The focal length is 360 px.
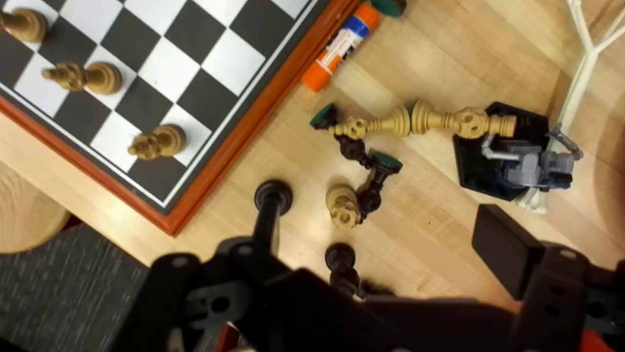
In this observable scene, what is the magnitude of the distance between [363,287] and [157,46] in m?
0.293

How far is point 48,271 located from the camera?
1478 millimetres

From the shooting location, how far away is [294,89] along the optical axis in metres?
0.321

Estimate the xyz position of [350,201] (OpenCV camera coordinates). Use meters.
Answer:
(0.031, 0.020, 0.301)

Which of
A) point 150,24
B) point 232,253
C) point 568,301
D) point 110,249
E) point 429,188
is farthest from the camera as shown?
point 110,249

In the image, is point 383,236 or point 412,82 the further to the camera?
point 383,236

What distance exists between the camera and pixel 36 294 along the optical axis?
1.505 m

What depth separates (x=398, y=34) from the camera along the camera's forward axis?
0.308 m

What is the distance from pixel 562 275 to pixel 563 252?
22mm

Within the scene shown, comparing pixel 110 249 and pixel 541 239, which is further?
pixel 110 249

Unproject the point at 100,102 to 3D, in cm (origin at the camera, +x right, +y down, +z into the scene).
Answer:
(-18.7, -6.5, 31.4)

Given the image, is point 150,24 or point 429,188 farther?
point 429,188

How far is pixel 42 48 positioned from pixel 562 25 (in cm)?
44.2

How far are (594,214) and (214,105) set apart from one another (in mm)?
365

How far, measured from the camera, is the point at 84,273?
147.4cm

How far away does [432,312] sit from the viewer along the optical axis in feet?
0.298

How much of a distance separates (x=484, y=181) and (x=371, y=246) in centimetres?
12.0

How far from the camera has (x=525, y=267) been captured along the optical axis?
12.5 cm

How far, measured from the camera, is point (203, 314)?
110mm

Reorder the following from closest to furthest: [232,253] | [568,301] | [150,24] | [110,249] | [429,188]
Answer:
[568,301] < [232,253] < [150,24] < [429,188] < [110,249]

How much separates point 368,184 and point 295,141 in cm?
7.9

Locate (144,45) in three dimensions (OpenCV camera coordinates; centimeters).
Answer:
(-14.3, -11.1, 30.3)

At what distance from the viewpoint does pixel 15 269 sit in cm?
148.0
